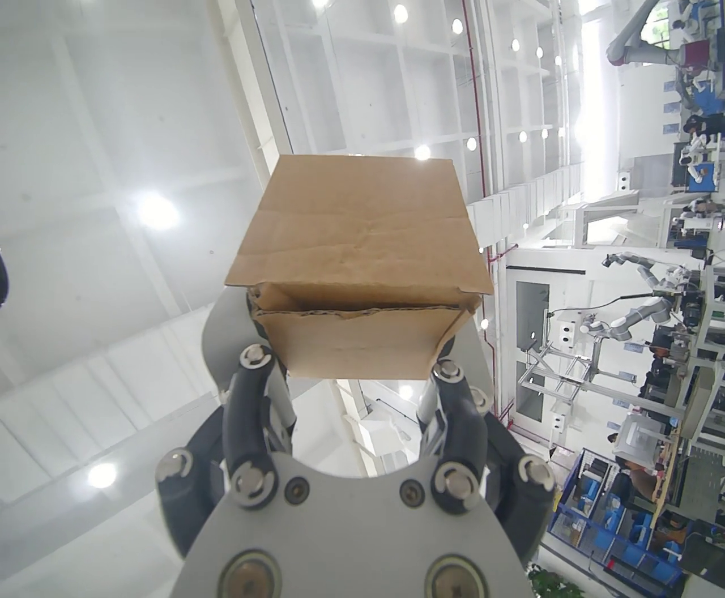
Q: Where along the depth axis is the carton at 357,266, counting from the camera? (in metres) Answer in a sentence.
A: It's roughly 0.09 meters from the lens.
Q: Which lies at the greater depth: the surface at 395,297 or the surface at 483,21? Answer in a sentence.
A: I'd go with the surface at 483,21.
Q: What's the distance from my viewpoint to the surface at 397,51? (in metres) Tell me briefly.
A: 2.93 meters, roughly.
